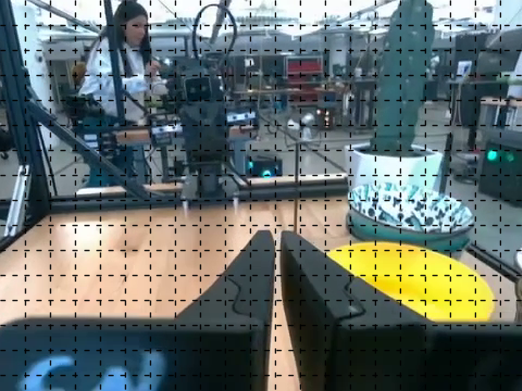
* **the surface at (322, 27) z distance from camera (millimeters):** 4339
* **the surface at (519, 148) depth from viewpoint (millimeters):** 2854
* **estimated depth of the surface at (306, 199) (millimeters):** 842
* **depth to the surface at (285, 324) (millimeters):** 410
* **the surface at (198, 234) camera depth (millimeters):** 671
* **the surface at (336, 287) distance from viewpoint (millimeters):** 72
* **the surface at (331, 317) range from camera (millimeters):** 65
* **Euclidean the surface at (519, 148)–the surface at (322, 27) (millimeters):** 2556
